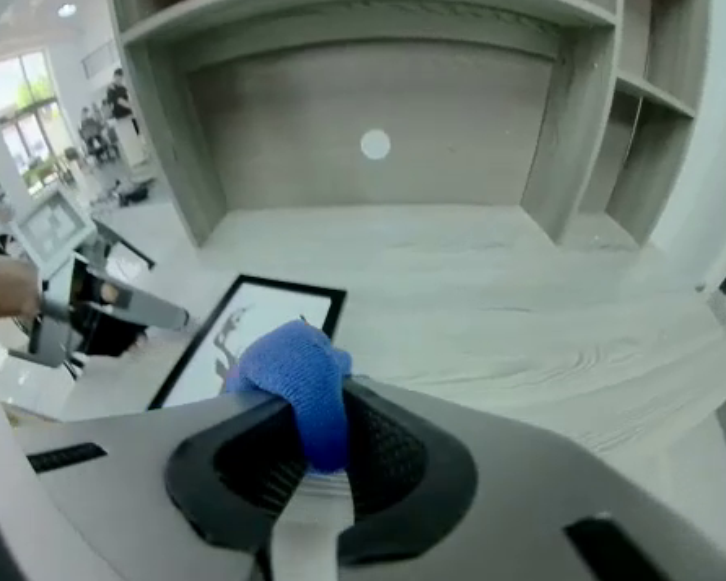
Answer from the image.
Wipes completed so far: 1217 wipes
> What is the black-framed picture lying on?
It is lying on the pale wood-grain desk.
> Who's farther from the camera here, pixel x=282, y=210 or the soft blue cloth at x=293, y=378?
Pixel x=282, y=210
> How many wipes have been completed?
1217 wipes have been completed so far.
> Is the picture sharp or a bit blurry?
The picture is a bit blurry.
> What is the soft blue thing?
It looks like a piece of cloth.
